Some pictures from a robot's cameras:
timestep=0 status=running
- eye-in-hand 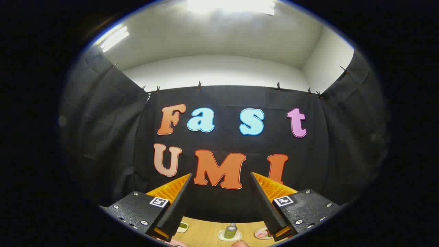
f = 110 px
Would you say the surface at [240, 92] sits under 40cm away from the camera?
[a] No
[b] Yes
a
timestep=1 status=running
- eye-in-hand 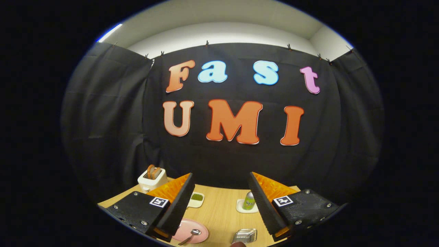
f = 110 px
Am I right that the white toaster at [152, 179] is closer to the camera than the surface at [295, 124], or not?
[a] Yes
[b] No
a
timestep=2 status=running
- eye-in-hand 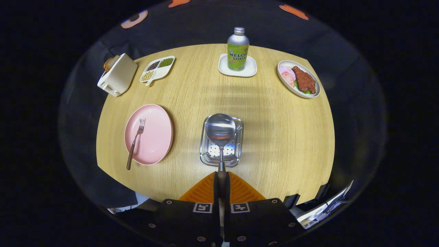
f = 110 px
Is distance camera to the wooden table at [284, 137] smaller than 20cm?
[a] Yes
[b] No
b
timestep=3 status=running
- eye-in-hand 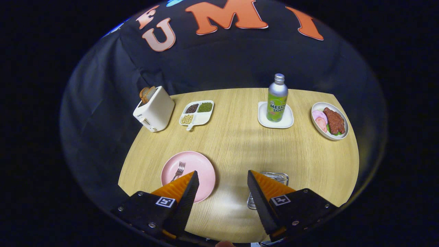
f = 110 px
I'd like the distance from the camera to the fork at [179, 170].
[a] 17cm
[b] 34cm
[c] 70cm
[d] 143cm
b
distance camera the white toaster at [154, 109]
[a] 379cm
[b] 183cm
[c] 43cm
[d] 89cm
c
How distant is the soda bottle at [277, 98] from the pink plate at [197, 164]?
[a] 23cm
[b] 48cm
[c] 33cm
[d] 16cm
c
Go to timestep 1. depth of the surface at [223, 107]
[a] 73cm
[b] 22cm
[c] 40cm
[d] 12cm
a
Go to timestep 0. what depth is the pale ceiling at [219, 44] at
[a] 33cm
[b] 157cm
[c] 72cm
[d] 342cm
b
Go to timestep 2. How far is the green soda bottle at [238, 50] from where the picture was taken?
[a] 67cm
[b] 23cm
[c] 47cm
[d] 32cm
b
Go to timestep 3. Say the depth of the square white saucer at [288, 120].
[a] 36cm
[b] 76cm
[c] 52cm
a
